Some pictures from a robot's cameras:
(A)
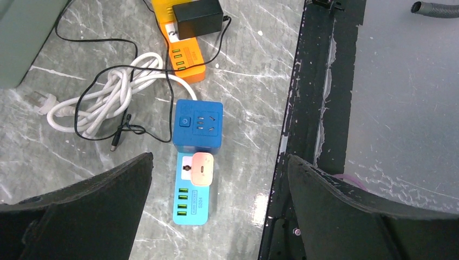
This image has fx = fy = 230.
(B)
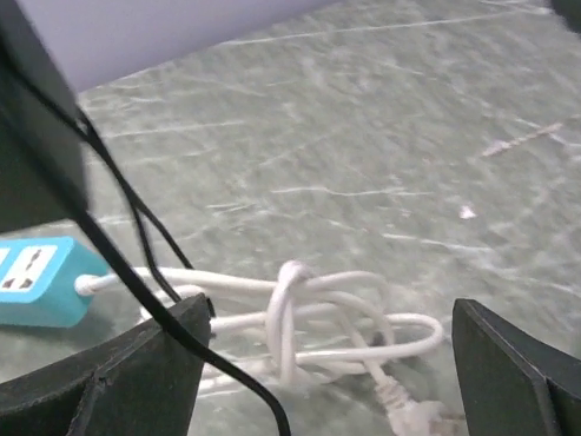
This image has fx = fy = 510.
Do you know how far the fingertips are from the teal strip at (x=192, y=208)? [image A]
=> The gap is 0.204 meters.
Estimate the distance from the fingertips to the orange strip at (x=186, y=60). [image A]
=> Around 0.257 meters, I'd say.
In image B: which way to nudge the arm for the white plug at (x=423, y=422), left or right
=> The white plug at (x=423, y=422)? right.
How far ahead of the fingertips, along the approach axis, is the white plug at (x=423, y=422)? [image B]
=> About 0.032 meters along the axis.
